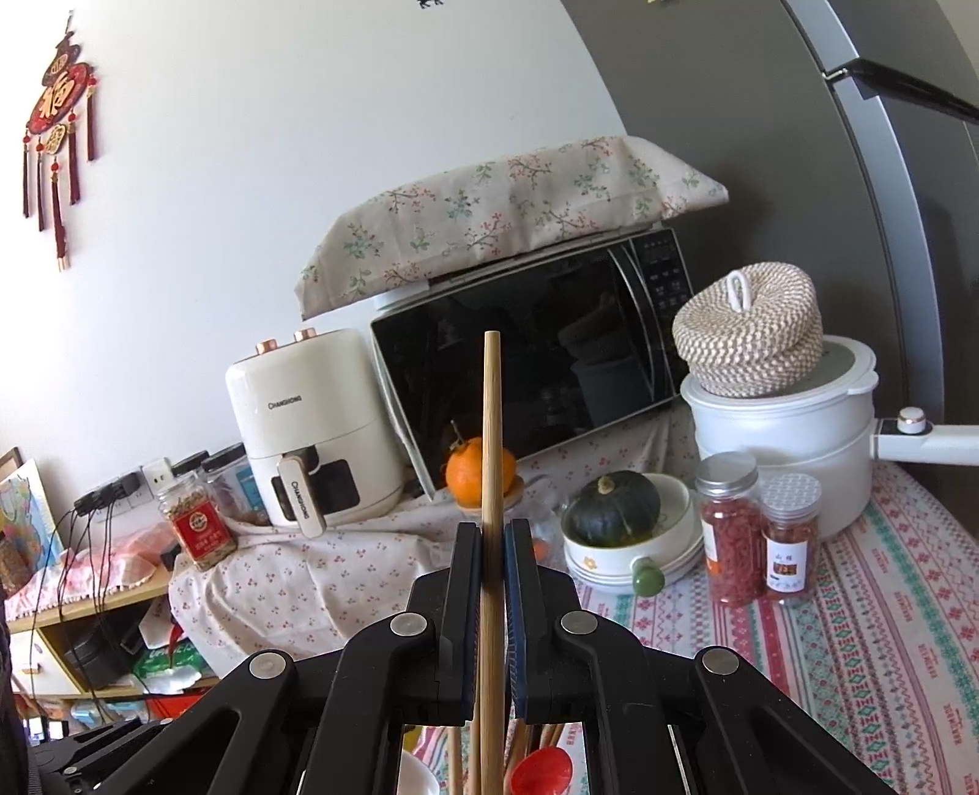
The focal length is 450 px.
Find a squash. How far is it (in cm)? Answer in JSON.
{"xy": [617, 512], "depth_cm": 44.7}
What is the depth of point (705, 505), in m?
0.359
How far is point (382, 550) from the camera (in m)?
0.601
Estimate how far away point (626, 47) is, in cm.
65.6
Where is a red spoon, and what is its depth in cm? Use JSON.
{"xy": [545, 771], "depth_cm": 14.4}
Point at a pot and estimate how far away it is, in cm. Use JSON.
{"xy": [820, 428], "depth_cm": 33.7}
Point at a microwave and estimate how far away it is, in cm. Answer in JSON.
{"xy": [582, 315], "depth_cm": 59.3}
